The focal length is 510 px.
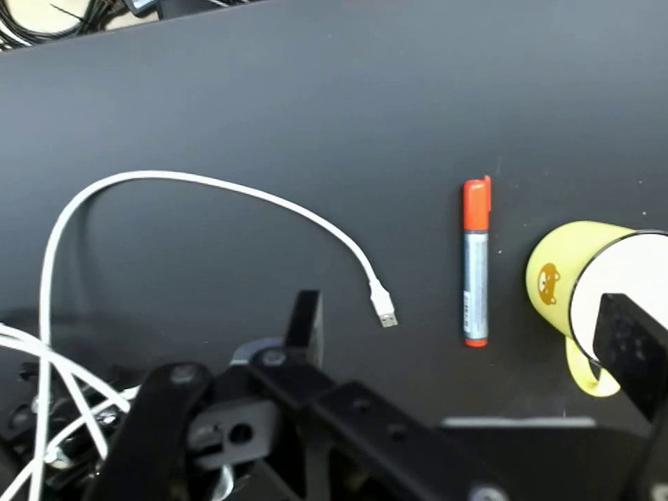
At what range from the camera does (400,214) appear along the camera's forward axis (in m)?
0.384

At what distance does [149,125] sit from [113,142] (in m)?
0.028

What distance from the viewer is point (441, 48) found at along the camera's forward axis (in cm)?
36.0

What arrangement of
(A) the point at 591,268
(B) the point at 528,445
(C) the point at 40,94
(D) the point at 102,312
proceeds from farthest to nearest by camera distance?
(D) the point at 102,312, (C) the point at 40,94, (A) the point at 591,268, (B) the point at 528,445

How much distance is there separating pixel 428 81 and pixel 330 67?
2.77 inches

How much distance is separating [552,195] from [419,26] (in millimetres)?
161

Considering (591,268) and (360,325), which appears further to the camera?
(360,325)

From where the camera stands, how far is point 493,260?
0.395 meters

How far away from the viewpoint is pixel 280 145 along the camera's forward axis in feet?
1.212

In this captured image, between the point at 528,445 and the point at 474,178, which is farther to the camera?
the point at 474,178

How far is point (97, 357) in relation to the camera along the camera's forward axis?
15.62 inches

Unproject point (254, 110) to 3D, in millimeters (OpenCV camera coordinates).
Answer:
(-55, -99, 364)

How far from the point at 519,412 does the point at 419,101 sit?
0.271m

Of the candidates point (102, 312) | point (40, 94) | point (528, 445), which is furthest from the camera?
point (102, 312)

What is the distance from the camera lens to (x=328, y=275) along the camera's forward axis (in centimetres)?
39.1

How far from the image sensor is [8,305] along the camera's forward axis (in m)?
0.386

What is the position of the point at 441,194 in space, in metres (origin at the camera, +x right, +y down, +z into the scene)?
(0.082, -0.042, 0.382)

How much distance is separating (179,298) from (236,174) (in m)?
0.103

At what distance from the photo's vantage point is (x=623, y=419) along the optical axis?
0.433 m

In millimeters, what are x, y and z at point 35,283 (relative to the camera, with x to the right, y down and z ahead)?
(-215, 24, 383)

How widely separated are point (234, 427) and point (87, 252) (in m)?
0.310

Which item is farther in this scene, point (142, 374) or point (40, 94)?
point (142, 374)

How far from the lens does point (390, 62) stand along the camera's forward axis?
0.361 metres
